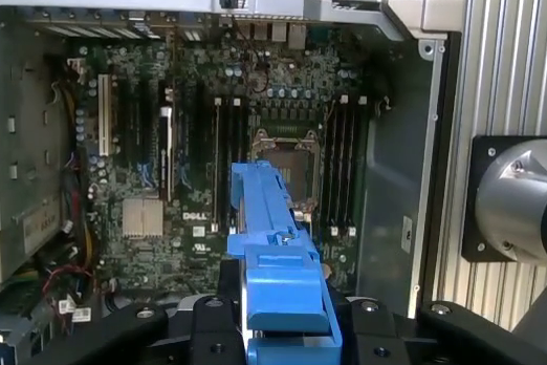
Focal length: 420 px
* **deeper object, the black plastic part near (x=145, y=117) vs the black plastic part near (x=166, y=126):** the black plastic part near (x=145, y=117)
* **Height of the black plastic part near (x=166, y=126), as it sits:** 71mm
